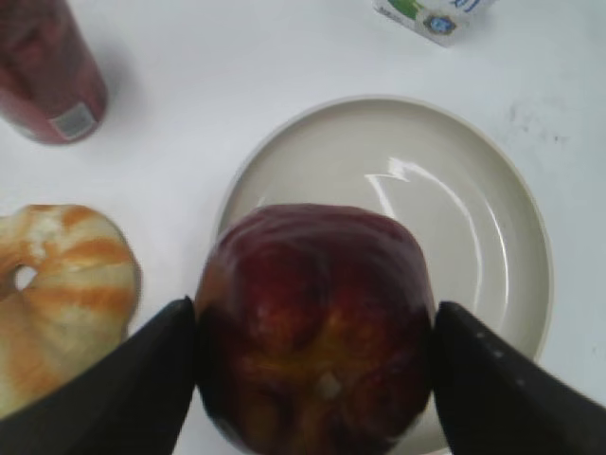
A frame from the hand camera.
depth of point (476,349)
0.094 meters

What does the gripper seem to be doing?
Holding a dark red object over a plate.

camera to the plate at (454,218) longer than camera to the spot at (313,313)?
yes

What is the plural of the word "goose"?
Geese.

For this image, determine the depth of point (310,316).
0.093 meters

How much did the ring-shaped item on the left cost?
Can't tell from the photo.

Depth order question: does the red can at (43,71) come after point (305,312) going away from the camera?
yes

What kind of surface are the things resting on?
They are on a pale, whitish surface that looks like a tabletop.

